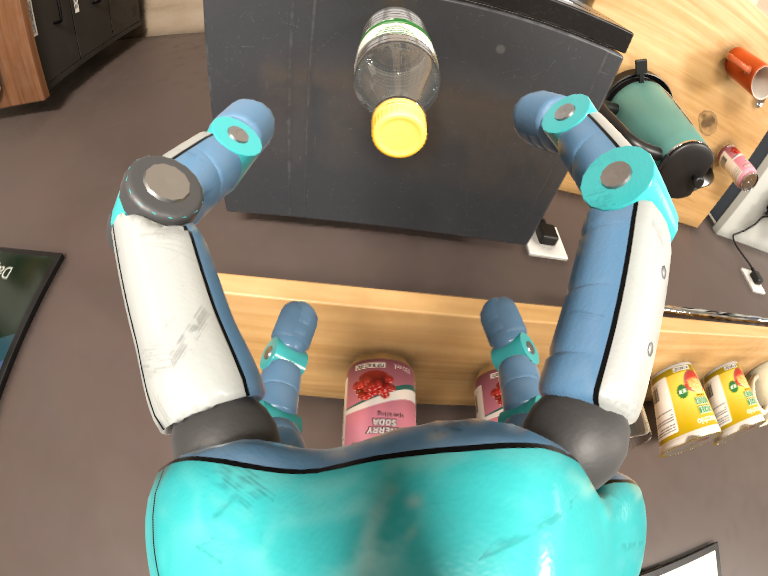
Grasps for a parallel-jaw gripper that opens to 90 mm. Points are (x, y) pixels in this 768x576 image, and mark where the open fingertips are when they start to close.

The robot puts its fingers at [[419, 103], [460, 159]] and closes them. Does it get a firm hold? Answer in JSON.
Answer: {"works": false, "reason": "finger_hits_object"}

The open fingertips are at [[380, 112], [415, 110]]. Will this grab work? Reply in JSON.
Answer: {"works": false, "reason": "too_narrow"}

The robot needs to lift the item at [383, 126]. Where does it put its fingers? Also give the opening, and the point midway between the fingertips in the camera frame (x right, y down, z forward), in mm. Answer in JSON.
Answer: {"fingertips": [[355, 113], [440, 110]], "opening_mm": 52, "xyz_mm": [9, -108, 224]}

